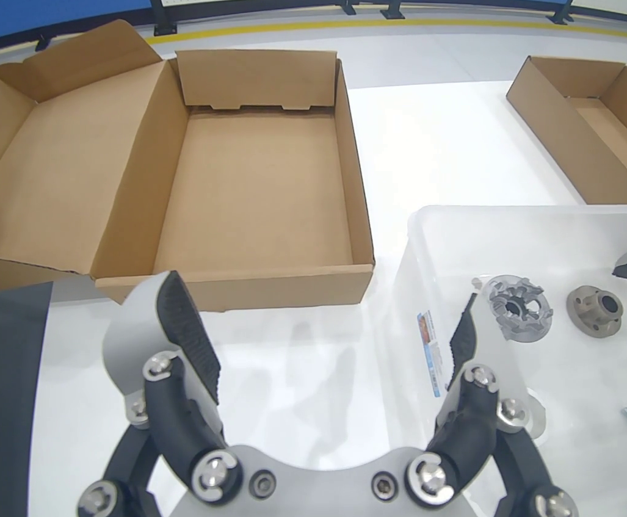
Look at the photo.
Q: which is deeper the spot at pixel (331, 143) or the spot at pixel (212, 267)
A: The spot at pixel (331, 143), I'd say.
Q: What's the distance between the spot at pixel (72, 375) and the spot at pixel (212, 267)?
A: Around 15.9 cm, point to point.
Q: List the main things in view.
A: Gripper fingers, cardboard boxes, translucent plastic bin, grey round parts, white surface
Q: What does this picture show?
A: It shows a robot gripper above a white surface with open, empty-looking cardboard boxes and a clear plastic bin containing some grey parts.
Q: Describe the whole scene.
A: A two-fingered gripper reaches over a white work surface with open cardboard boxes on it. To the right, a translucent plastic bin holds a few parts, including a round grey flanged piece and a silvery ring-shaped piece. A yellow line runs across the floor in the background.
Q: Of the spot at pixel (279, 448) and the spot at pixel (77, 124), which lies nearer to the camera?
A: The spot at pixel (279, 448) sits closer.
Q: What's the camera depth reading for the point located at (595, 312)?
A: The depth is 26.9 cm.
